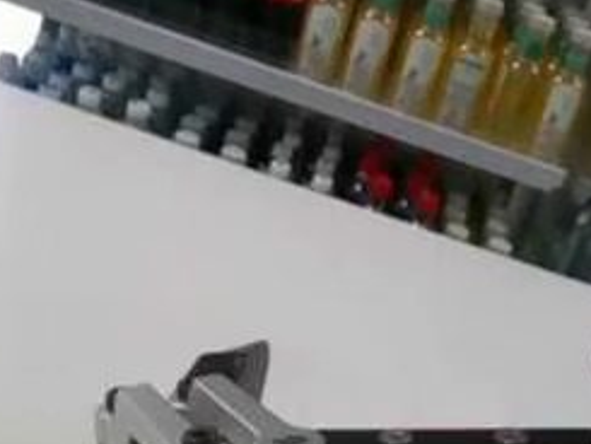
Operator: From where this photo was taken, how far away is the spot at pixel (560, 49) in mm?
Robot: about 1102 mm
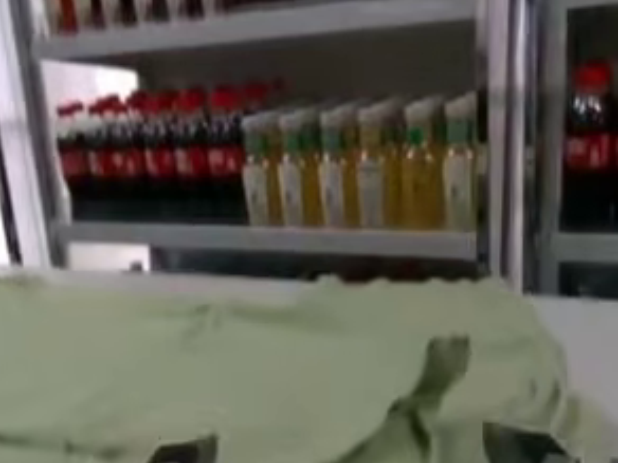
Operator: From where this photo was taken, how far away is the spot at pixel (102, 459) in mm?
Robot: about 338 mm
